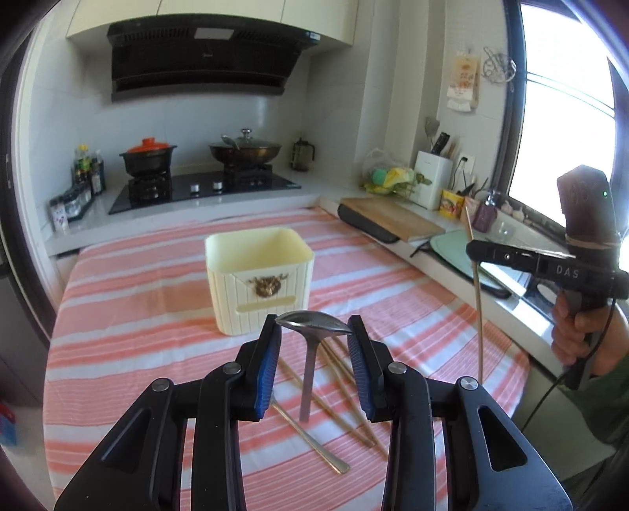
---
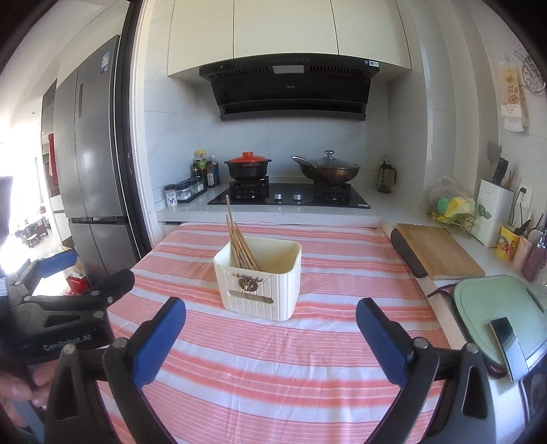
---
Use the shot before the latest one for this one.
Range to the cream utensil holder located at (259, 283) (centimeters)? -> 34
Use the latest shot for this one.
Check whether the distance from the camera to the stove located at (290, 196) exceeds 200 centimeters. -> No.
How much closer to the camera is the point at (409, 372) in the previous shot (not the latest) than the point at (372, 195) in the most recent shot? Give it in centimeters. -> 98
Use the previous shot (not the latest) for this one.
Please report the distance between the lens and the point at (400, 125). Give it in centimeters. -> 97
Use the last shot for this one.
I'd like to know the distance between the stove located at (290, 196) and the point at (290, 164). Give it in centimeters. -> 38
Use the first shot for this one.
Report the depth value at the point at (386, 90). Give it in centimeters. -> 91
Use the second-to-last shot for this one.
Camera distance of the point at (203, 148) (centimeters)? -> 108
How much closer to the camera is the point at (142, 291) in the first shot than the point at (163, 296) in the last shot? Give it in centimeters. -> 6
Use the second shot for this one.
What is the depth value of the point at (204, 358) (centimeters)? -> 33
